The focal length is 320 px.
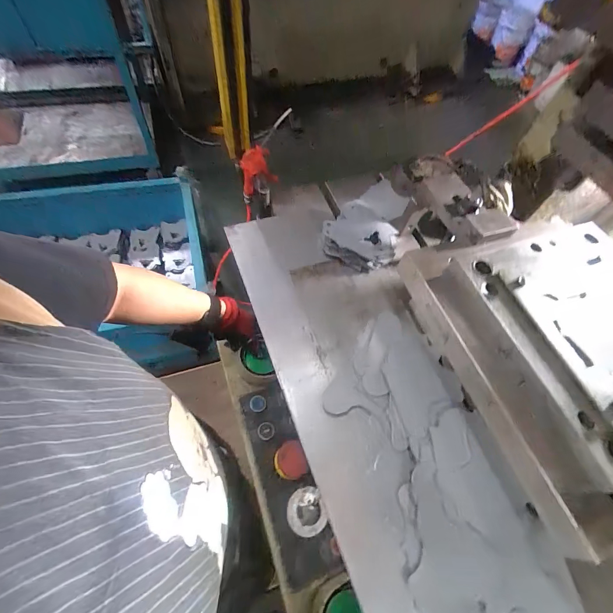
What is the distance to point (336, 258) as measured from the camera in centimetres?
69.5

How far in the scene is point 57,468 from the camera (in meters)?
0.189

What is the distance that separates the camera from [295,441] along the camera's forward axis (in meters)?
0.570

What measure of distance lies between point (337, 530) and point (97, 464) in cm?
39.3

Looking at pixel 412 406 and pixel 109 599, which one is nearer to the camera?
pixel 109 599

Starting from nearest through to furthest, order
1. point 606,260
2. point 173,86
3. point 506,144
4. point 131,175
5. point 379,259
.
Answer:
point 606,260 → point 379,259 → point 506,144 → point 131,175 → point 173,86

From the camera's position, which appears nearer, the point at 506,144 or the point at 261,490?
the point at 261,490

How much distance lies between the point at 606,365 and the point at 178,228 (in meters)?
1.581

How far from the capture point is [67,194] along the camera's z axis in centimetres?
150.8

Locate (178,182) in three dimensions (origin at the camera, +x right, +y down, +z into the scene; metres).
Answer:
(-0.573, -0.558, 1.453)

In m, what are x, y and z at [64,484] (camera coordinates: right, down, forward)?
(-0.140, 0.103, 0.187)

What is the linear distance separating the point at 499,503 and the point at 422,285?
0.331m

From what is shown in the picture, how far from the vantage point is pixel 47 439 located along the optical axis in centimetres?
19.2

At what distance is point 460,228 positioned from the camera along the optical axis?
577mm

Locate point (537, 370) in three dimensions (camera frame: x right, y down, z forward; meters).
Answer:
(0.280, 0.077, 0.393)

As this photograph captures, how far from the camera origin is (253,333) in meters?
0.636

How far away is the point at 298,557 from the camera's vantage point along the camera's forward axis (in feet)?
1.662

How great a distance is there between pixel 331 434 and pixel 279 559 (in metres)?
0.199

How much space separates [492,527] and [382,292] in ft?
1.338

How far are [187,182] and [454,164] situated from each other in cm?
111.3

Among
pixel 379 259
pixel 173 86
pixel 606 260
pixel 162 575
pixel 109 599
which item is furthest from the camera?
pixel 173 86

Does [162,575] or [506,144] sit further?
[506,144]

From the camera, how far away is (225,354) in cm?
63.9
